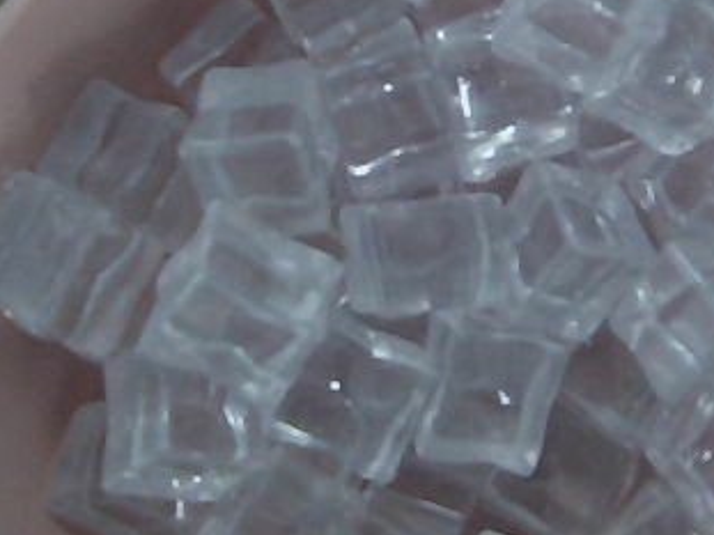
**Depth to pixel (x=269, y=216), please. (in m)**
Somewhere near 0.18 m.

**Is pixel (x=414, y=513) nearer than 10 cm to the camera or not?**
nope

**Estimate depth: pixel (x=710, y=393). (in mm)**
Estimated at 180 mm.

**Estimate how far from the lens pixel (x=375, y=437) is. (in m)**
Its depth is about 0.18 m.

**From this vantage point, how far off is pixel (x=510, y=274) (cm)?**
Around 18 cm.

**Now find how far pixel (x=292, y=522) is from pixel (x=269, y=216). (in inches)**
approx 2 in

